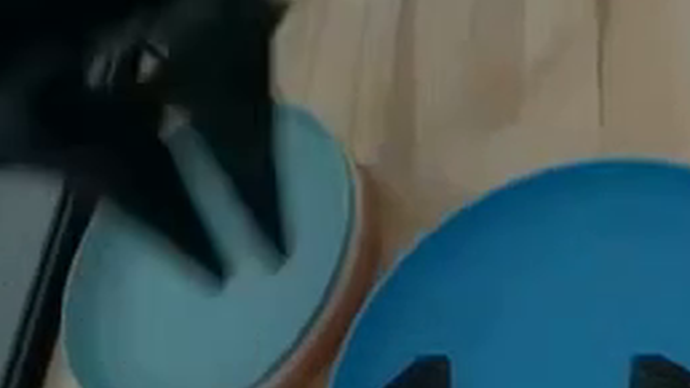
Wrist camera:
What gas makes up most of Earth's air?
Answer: Nitrogen
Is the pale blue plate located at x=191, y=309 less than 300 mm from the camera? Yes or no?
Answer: No.
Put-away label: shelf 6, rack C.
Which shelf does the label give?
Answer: The label gives shelf 6.
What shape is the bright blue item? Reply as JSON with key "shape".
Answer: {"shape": "round"}
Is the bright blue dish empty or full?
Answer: The visible part of the bright blue dish is empty.
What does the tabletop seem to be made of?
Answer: Light wood
